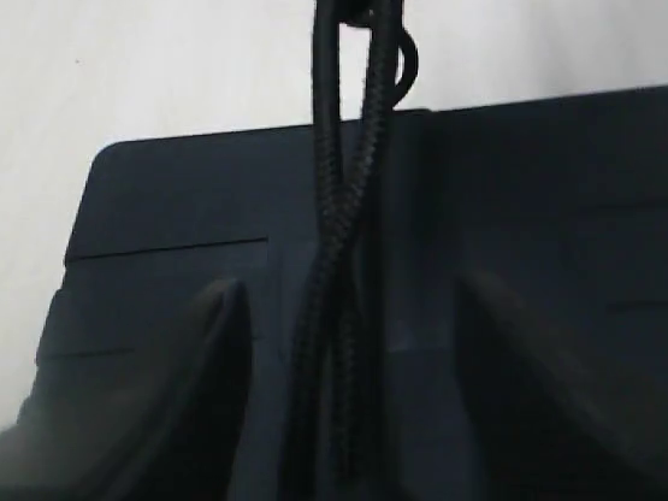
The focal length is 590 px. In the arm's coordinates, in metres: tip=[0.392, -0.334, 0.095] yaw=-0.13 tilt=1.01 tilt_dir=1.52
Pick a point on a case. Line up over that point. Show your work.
Case: pixel (599, 188)
Where the gripper would land: (375, 431)
Offset right in the picture ≈ 0.081 m
Offset up in the picture ≈ 0.079 m
Picture right, in the arm's axes = (cos(yaw), sin(yaw)) = (cos(-0.13), sin(-0.13)) = (0.992, -0.130)
Picture up, in the arm's axes = (-sin(yaw), cos(yaw)) = (0.130, 0.992)
Move = offset right * picture right + offset up * picture up = 0.081 * (0.992, -0.130) + 0.079 * (0.130, 0.992) = (0.091, 0.068) m
Target = tip + move = (0.392, -0.334) + (0.091, 0.068) = (0.483, -0.266) m
Distance to move = sqrt(0.091^2 + 0.068^2) = 0.114 m
Lined up to begin with (within 0.02 m)? 0.114 >= 0.02, so no
